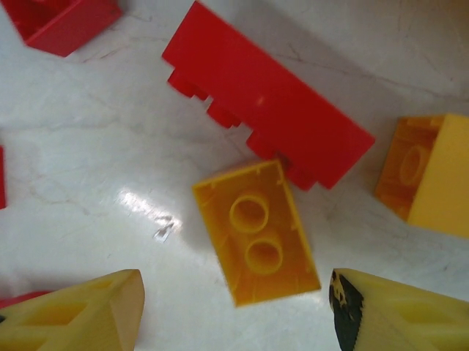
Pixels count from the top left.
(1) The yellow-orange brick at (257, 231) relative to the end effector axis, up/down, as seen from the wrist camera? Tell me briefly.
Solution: That's 12 millimeters up, gripper frame.
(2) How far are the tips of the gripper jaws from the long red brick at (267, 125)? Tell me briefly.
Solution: Distance is 52 millimeters.
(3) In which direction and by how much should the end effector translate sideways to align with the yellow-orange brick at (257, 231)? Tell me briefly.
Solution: About 8 millimeters to the right, I think.
